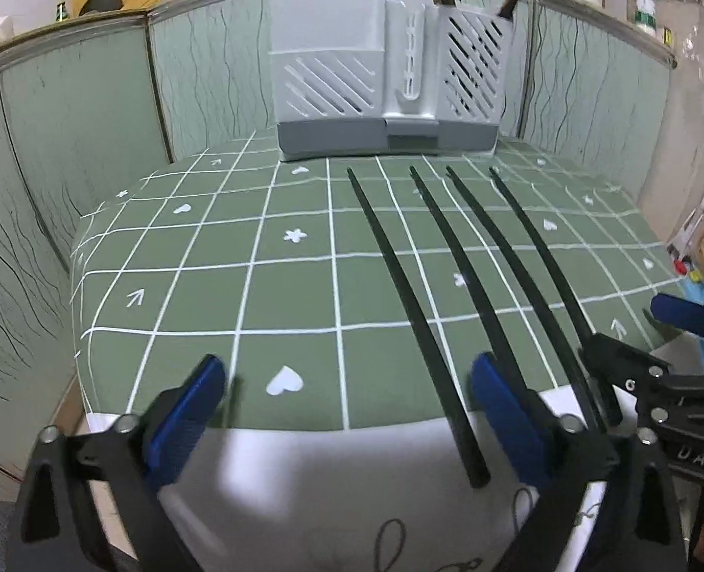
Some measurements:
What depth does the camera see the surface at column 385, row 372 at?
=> 13.1 centimetres
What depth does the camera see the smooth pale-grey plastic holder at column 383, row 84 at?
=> 24.9 centimetres
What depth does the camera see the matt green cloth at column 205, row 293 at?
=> 16.1 centimetres
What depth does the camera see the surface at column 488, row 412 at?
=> 9.9 centimetres
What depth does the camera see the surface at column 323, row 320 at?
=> 15.0 centimetres
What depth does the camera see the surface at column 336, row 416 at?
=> 11.6 centimetres
